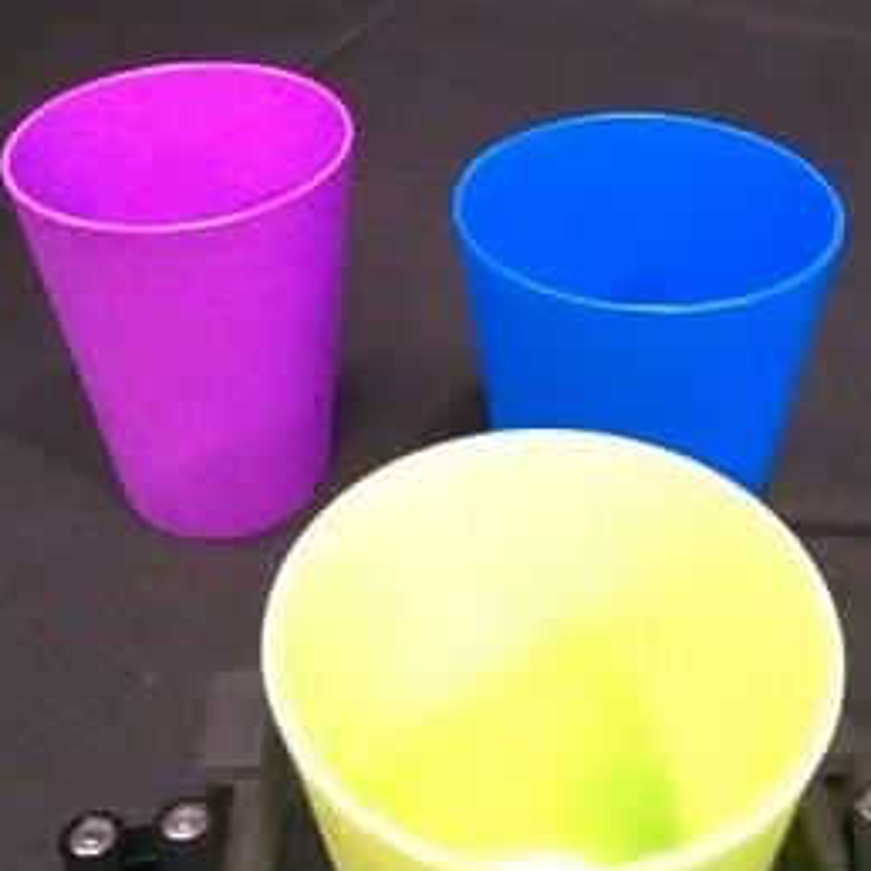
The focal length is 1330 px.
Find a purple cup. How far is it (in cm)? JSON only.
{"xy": [177, 190], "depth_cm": 27.6}
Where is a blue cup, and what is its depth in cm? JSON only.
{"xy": [649, 251], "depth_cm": 25.6}
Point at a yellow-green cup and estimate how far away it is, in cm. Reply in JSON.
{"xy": [551, 653], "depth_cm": 17.8}
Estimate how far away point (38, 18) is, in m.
0.49
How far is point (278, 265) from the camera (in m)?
0.23
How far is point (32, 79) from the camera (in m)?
0.45
